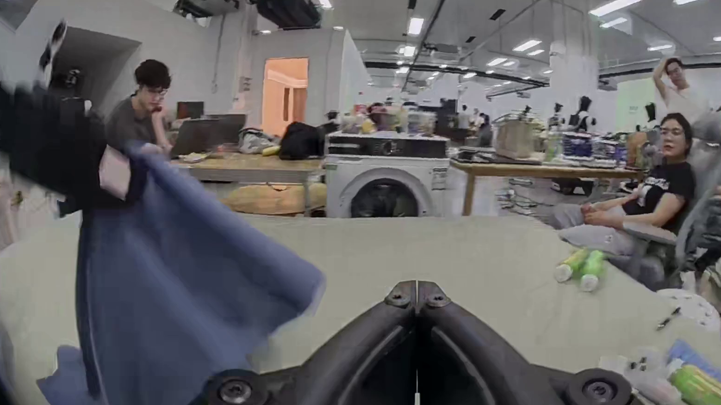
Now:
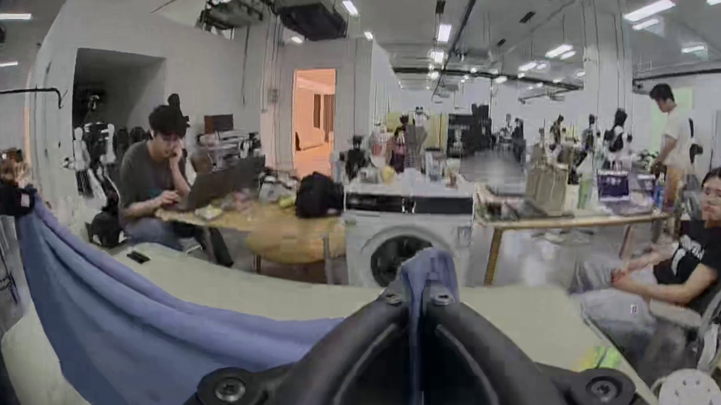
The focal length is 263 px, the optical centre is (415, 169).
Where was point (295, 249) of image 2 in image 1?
[276, 204]
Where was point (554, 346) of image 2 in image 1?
[534, 253]
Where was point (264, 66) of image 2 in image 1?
[238, 54]
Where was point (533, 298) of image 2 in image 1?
[508, 224]
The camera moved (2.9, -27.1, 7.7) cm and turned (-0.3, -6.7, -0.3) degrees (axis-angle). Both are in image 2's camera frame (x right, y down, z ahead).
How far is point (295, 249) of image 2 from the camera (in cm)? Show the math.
Same point in image 1: (276, 204)
Lens distortion: too large to triangulate
Estimated depth ≈ 139.2 cm
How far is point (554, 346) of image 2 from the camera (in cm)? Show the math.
Same point in image 1: (534, 253)
Lens distortion: too large to triangulate
Estimated depth ≈ 59.1 cm
